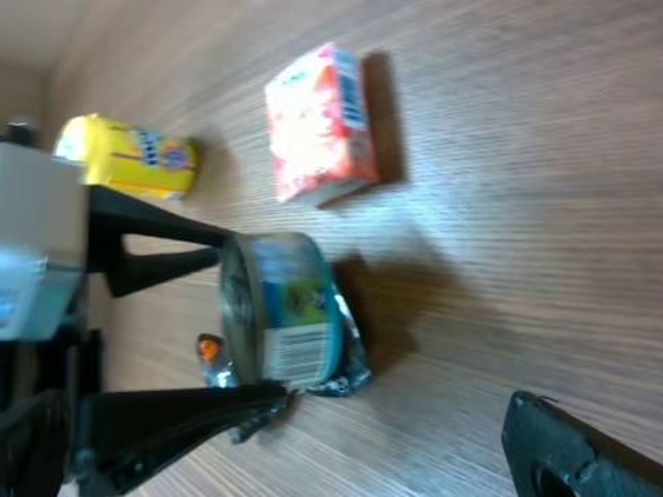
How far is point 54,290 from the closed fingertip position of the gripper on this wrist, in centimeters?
6.9

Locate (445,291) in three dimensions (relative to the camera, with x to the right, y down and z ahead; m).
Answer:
(0.050, 0.019, 0.205)

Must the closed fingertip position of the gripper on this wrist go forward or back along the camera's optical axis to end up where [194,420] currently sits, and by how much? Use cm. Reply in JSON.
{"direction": "forward", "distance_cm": 5.8}

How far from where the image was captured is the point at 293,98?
23.6 centimetres

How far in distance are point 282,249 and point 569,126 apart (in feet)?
0.386

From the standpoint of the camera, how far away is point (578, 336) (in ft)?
0.550

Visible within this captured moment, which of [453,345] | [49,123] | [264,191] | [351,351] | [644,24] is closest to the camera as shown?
[644,24]

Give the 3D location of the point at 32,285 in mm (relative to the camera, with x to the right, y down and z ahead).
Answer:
(-75, 9, 106)

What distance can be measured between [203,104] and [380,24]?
18.7 cm

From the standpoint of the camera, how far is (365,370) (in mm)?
227

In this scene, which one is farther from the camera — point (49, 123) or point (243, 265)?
point (49, 123)

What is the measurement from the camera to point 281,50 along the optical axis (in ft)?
0.978

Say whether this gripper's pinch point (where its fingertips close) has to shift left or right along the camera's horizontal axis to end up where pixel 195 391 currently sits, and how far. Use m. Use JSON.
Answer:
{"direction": "left", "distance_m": 0.040}

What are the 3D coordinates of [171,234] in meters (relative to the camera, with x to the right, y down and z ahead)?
(-0.074, -0.007, 0.200)

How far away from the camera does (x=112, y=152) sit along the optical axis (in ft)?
1.040

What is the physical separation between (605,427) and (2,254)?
7.48 inches

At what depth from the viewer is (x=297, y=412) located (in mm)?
270

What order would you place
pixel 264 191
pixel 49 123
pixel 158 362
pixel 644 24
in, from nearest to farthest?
pixel 644 24 → pixel 264 191 → pixel 158 362 → pixel 49 123

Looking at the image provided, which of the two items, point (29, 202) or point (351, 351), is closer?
point (29, 202)

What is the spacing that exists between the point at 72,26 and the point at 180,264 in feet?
2.287

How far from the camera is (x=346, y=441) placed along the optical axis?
241mm

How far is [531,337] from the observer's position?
17.9 centimetres

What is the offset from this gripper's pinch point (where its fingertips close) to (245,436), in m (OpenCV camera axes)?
(-0.046, 0.086, 0.188)

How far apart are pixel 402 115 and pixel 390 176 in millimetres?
30

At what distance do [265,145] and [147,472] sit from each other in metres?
0.212

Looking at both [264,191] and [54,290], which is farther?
[264,191]

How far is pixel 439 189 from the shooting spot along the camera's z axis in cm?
21.0
